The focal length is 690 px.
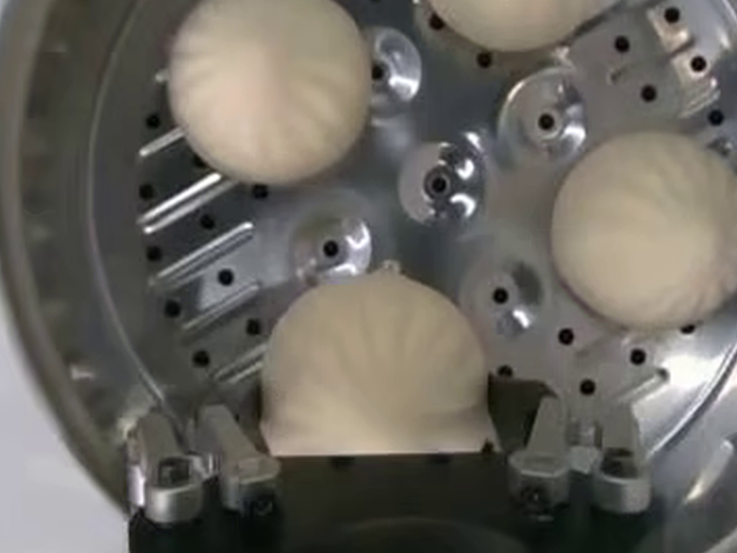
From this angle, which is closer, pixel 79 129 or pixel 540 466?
pixel 540 466

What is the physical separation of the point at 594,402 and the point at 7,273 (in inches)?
8.67

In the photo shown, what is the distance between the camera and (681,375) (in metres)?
0.275

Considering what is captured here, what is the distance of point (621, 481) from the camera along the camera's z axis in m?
0.153

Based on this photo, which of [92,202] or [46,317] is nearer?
[46,317]

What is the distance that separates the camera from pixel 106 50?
10.08 inches

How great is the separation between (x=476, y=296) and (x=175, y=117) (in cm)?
13.5

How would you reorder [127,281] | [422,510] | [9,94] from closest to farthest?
[422,510], [9,94], [127,281]

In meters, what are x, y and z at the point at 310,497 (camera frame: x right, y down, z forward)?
(-0.013, 0.050, 0.156)

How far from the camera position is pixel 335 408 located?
231 mm

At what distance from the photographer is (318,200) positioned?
0.275 m

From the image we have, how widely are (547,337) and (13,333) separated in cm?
19.4

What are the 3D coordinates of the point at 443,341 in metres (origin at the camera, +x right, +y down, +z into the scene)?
(0.026, 0.022, 0.238)

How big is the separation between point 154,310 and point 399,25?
0.150 meters

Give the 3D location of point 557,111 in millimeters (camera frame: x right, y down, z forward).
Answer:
(75, -66, 269)

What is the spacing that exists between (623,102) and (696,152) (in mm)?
35

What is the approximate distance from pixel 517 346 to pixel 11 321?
0.184m

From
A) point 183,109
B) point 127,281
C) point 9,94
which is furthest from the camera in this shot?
point 127,281

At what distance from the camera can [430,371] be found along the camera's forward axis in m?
0.235

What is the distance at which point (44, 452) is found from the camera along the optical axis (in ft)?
1.399

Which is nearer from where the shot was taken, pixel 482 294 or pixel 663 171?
pixel 663 171

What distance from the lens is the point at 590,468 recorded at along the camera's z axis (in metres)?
0.162

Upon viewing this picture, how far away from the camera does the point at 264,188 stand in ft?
0.901
